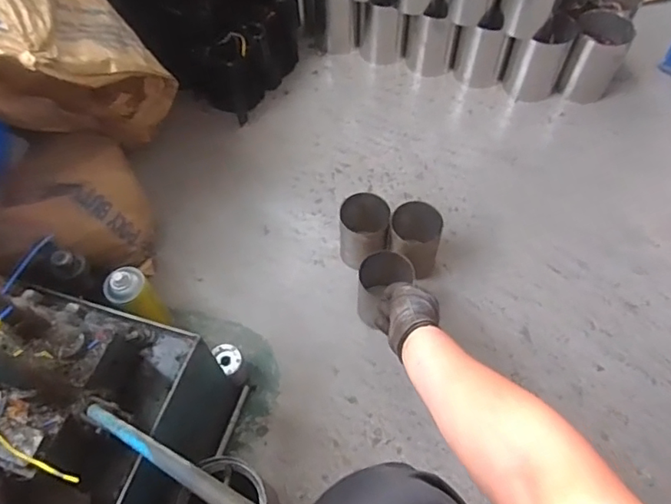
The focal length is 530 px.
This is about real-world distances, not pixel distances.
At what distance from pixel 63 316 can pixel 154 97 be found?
45.6 cm

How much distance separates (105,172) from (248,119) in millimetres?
363

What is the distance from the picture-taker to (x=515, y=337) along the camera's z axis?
3.076ft

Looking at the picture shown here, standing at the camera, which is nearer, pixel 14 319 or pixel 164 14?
pixel 14 319

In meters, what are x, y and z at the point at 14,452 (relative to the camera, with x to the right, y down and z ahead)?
(-0.310, 0.194, 0.512)

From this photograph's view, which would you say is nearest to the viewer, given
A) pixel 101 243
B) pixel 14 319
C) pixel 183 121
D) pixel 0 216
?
pixel 14 319

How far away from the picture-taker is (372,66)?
4.380 ft

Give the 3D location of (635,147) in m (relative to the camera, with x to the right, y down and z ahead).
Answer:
(0.672, -0.233, 1.186)

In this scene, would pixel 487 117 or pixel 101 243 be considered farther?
pixel 487 117

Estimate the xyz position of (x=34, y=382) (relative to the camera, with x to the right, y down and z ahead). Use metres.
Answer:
(-0.294, 0.128, 0.517)

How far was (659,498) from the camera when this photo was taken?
79.9 cm

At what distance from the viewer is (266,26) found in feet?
3.99

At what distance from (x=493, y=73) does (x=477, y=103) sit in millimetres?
81

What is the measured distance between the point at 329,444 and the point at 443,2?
92.1 cm

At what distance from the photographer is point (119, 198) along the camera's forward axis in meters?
0.97

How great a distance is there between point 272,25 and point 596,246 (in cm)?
84.9

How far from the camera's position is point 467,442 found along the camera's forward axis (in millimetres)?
492

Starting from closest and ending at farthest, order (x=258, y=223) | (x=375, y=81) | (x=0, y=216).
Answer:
(x=0, y=216), (x=258, y=223), (x=375, y=81)

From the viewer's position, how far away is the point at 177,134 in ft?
3.77

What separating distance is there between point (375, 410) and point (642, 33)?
3.399 feet

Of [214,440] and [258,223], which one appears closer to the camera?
[214,440]

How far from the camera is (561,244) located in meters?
1.03

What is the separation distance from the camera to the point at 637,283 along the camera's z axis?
0.97 m
